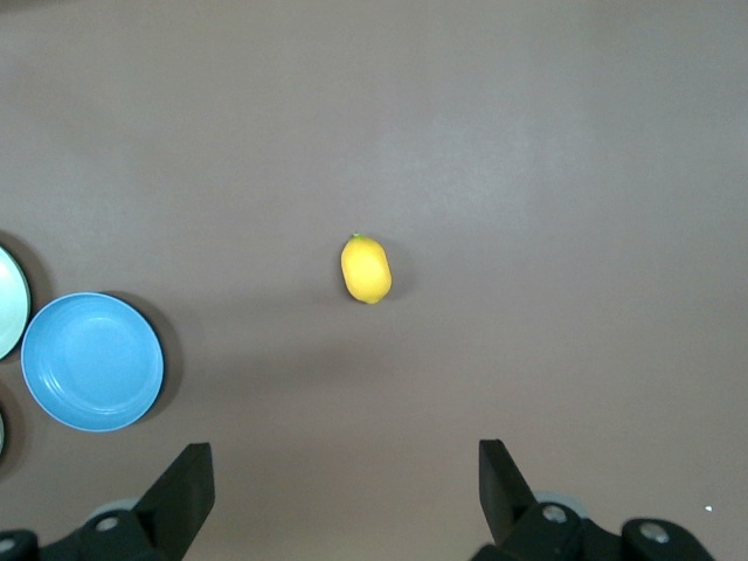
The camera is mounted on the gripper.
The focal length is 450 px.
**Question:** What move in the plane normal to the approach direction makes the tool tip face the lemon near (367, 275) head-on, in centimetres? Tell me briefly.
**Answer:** Translate 0.3 cm right and 2.2 cm up.

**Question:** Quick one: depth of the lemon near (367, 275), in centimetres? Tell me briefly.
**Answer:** The lemon near (367, 275) sits about 56.0 cm away.

